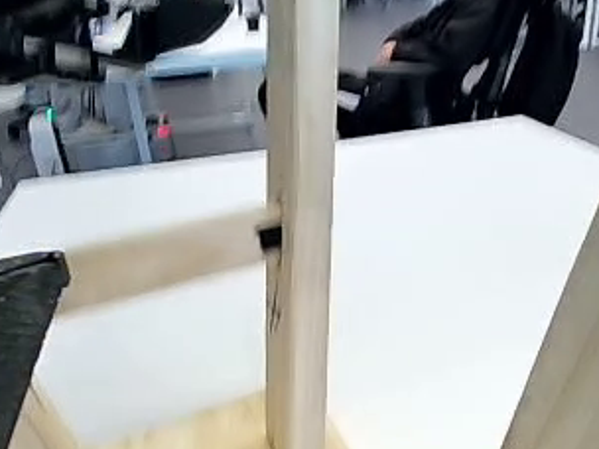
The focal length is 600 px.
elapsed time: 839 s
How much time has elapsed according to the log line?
The elapsed time is 839 s.
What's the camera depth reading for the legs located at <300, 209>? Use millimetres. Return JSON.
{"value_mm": 225}
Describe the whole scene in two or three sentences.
Pale wooden bars stand in front of a white tabletop, with a blurry wooden crosspiece meeting the upright one in the middle. A dark, textured object pokes in at the left edge. Behind the table there's a person in dark clothing, a black chair and some blurred equipment on a grey floor.
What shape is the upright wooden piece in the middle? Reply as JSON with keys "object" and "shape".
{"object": "upright wooden piece", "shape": "long straight bar"}
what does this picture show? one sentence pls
A close view of a light wooden frame at a white table, with a person in black and some out-of-focus equipment in the background.
